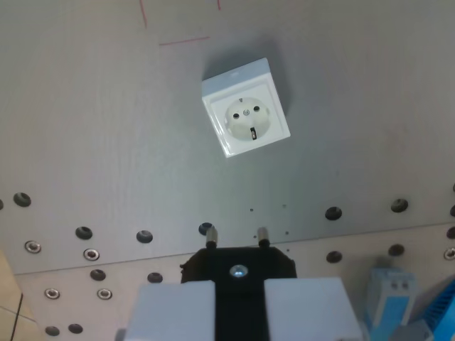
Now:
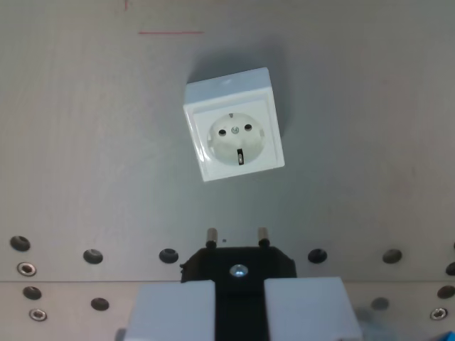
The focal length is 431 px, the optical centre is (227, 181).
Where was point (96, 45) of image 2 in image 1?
[126, 60]
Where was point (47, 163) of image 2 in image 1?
[99, 162]
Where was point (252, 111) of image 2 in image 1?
[257, 95]
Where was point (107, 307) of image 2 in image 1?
[161, 279]
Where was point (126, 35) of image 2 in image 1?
[149, 49]
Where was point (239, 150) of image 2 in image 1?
[251, 129]
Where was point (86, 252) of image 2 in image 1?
[138, 234]
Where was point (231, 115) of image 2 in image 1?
[241, 100]
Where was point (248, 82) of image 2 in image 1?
[251, 72]
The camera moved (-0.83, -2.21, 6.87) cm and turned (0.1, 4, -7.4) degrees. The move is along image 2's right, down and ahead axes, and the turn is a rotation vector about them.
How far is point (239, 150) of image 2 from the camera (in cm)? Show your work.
In image 1: (251, 129)
Lens distortion: small
With the camera's turn undone = (251, 129) rotated by (-0.1, -4, 7.4) degrees = (227, 131)
Parallax in y = 131 − 150 = -19 px
Pixels from centre = 131 − 181 = -50 px
Depth = (focal length × move down − pixels from centre × move ahead) ÷ parallax = (431 × (-2.21) − (-50) × 6.87) ÷ (-19) = (-952.51 − (-343.5)) ÷ (-19) = -609.01 ÷ (-19) = 32.1 cm
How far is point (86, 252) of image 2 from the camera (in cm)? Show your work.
In image 1: (138, 234)
Lens distortion: small
With the camera's turn undone = (138, 234) rotated by (-0.1, -4, 7.4) degrees = (100, 222)
Parallax in y = 222 − 252 = -30 px
Pixels from centre = 222 − 181 = 41 px
Depth = (focal length × move down − pixels from centre × move ahead) ÷ parallax = (431 × (-2.21) − 41 × 6.87) ÷ (-30) = (-952.51 − 281.67) ÷ (-30) = -1234.18 ÷ (-30) = 41.1 cm
